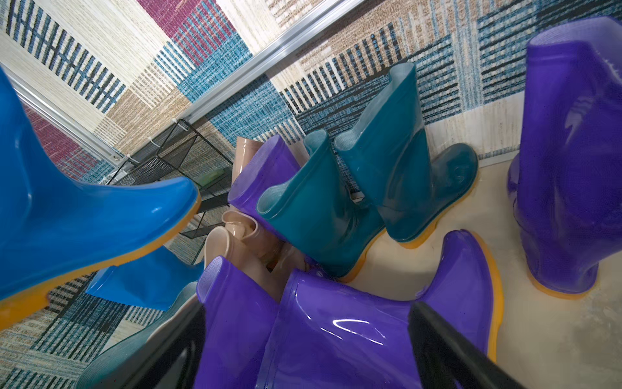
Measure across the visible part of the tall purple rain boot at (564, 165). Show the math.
True size ≈ 29.2 cm
Edges: (564, 24), (564, 298)
Apparent size = 298 − 24 = 274 px
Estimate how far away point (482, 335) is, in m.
0.25
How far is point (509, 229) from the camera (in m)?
0.36
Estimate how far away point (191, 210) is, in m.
0.29
